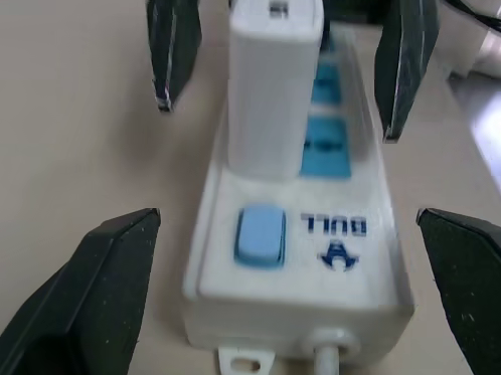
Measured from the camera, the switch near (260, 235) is 10 cm away.
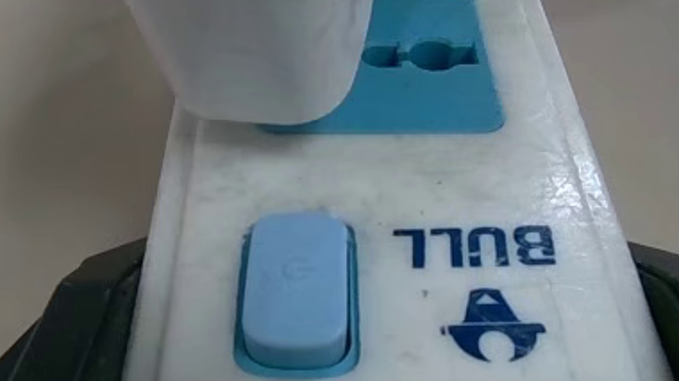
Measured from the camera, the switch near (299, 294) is 7 cm away.
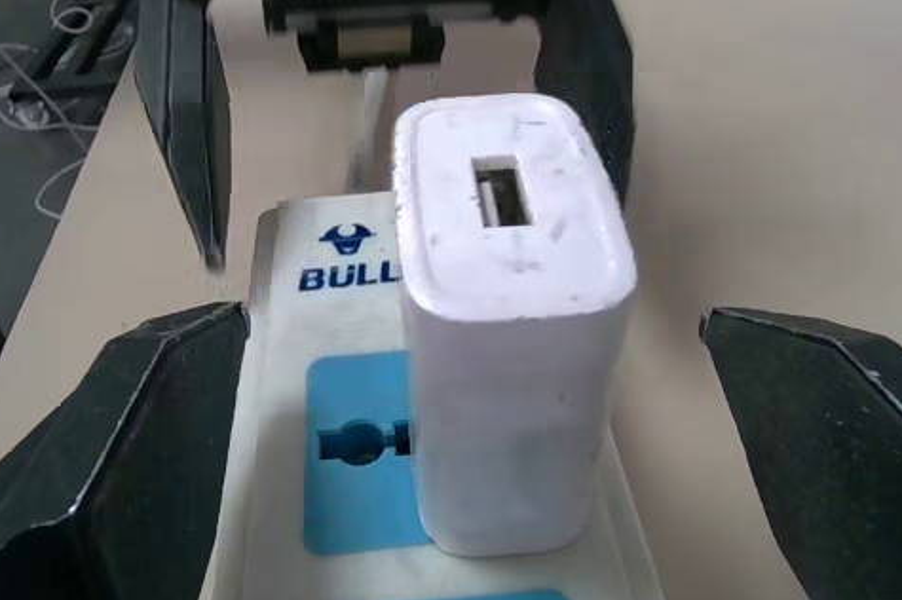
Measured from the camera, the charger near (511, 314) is 7 cm away.
